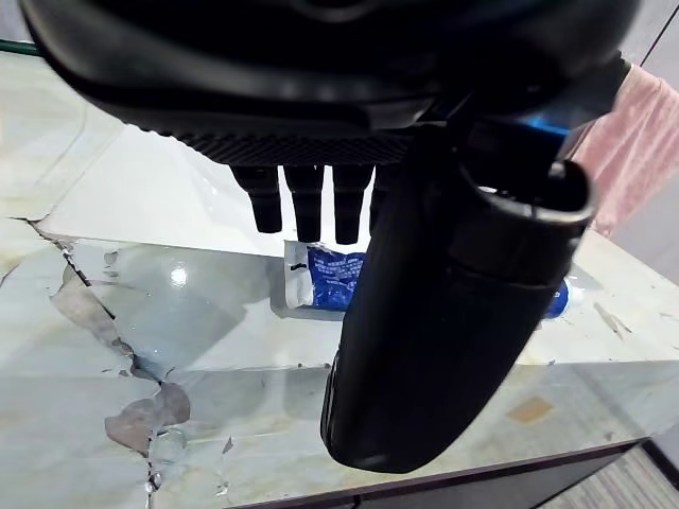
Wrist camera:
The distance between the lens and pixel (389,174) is 0.09 m.
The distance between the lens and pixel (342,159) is 0.07 m.
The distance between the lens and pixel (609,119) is 0.62 m.
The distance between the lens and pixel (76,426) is 0.12 m.
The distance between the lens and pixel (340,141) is 0.06 m.
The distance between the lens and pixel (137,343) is 0.12 m.
